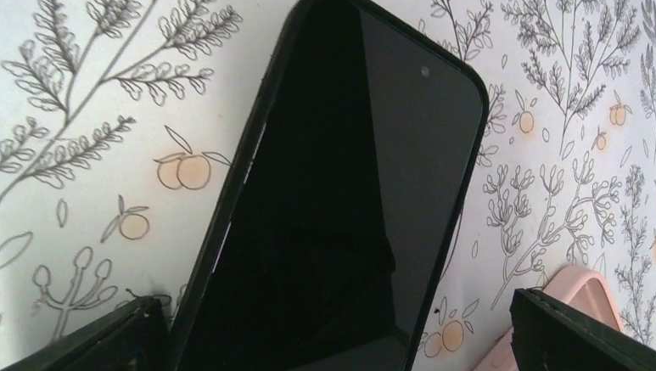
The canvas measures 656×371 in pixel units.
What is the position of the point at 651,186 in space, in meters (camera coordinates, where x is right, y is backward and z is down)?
(0.179, -0.197, 0.000)

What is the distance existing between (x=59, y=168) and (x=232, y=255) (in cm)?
4.6

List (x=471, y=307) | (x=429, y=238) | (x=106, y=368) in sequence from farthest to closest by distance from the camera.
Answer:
(x=471, y=307)
(x=429, y=238)
(x=106, y=368)

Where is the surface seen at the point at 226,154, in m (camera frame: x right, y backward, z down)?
(-0.029, -0.103, -0.009)

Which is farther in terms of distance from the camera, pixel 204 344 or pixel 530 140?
pixel 530 140

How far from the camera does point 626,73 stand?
0.589 ft

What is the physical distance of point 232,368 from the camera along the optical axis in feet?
0.320

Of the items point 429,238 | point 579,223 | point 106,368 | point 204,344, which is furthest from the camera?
point 579,223

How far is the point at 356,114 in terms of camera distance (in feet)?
0.344

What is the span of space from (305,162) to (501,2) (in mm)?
108

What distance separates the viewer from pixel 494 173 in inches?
5.76

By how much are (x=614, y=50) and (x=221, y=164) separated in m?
0.194

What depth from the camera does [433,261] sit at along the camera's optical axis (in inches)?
4.79

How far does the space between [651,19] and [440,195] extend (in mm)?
171

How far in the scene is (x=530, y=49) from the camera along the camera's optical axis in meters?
0.150

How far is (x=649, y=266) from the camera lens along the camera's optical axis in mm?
202

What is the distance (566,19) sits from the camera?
0.158 m

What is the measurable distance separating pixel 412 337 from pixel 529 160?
0.091m

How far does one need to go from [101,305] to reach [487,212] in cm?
13.5

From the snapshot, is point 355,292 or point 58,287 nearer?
point 58,287

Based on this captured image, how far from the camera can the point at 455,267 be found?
0.463 ft

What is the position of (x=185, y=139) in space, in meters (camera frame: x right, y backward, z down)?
(-0.038, -0.098, -0.012)

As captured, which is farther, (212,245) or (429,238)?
(429,238)
